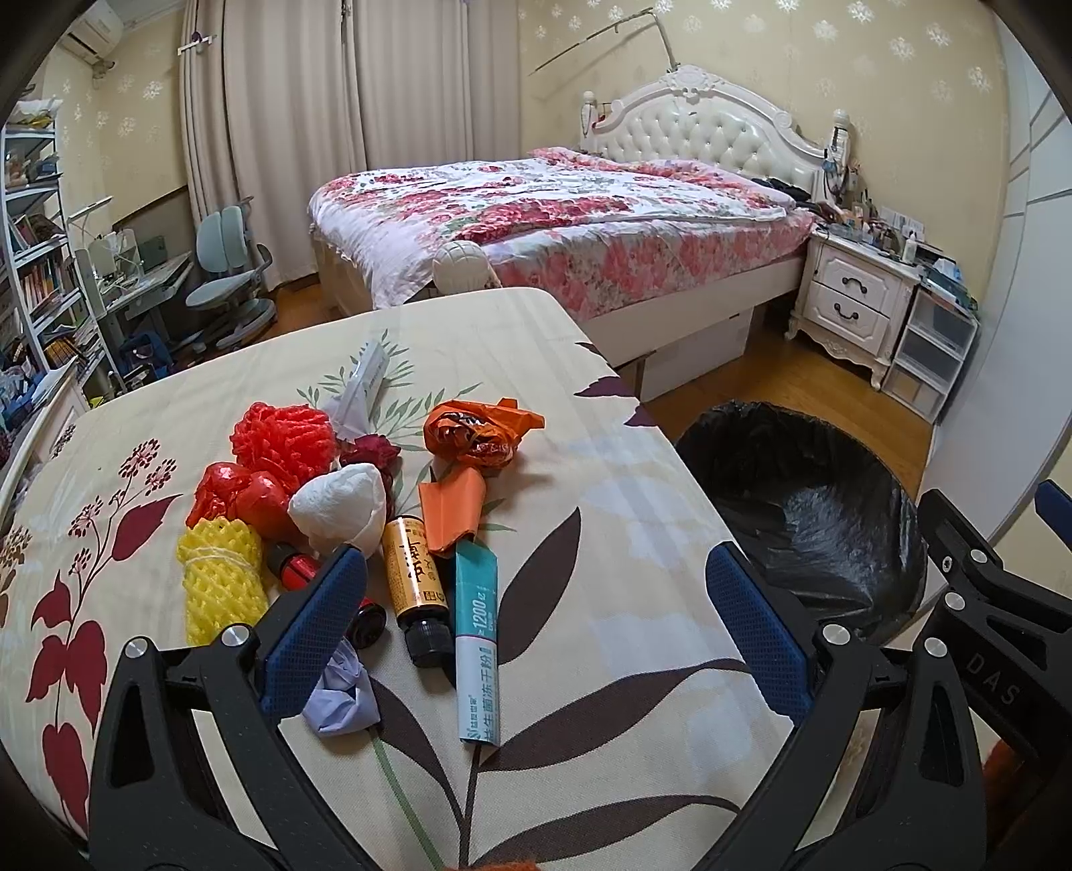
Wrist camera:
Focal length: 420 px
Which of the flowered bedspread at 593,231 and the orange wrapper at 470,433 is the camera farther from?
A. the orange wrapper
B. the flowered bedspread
B
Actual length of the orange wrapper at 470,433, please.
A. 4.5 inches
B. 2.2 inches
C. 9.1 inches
B
